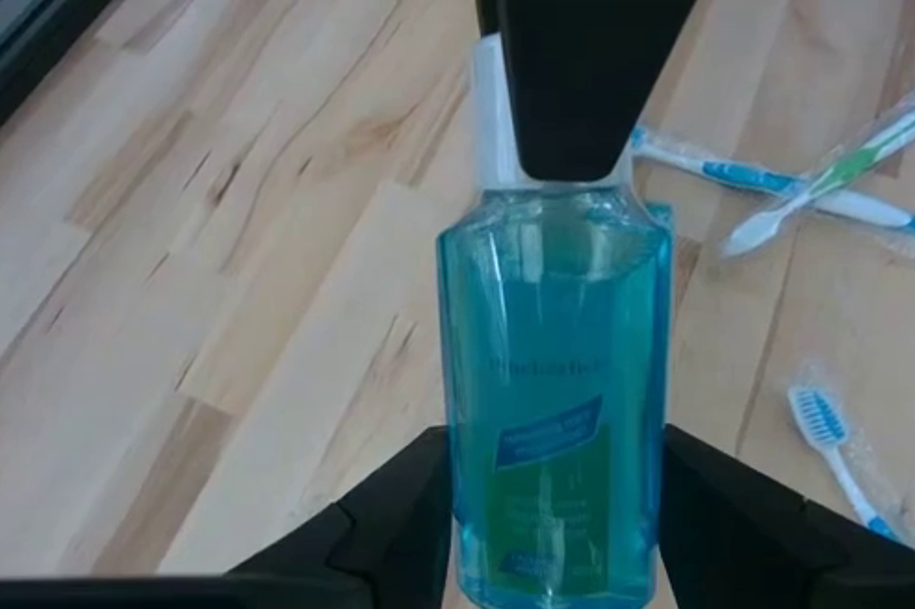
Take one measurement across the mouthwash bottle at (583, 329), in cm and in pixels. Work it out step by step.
Actual size ≈ 3.5 cm
Edge pixels: (442, 329), (667, 329)
Size in pixels = 667 - 442 = 225 px
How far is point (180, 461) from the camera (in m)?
0.280
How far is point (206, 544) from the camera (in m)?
0.267
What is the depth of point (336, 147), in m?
0.342
